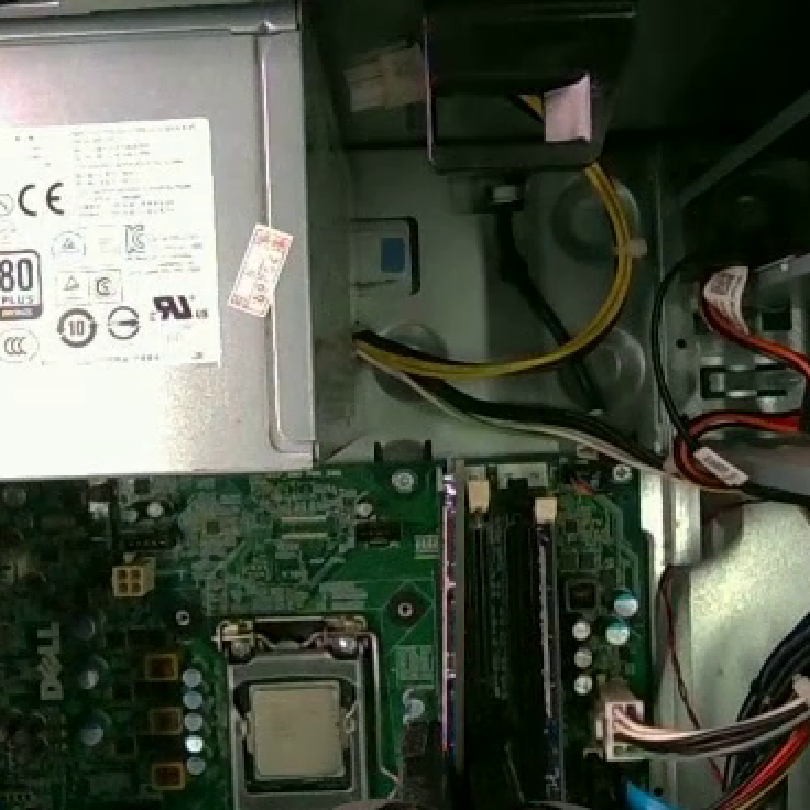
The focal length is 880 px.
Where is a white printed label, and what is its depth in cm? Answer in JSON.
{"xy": [254, 293], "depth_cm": 15.1}
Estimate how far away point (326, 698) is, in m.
0.287
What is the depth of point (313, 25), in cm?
16.5
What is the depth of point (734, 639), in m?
0.306
